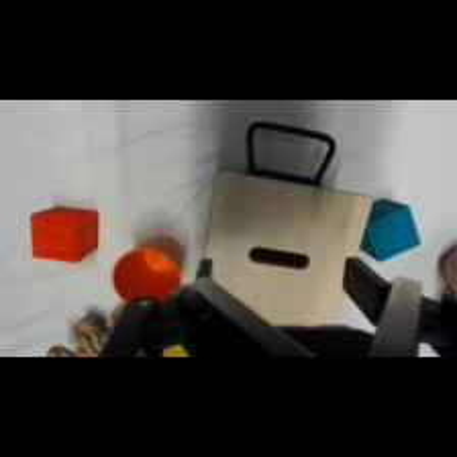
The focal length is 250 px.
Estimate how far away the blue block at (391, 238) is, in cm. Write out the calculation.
True size ≈ 6.8 cm
Edge pixels: (386, 258), (401, 205)
Apparent size = sqrt((401 - 386)^2 + (258 - 205)^2) = 55 px
Depth = focal length * true size / apparent size = 250 * 6.8 / 55 = 30.9 cm
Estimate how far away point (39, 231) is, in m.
0.298
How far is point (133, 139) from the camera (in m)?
0.318
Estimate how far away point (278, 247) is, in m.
0.246
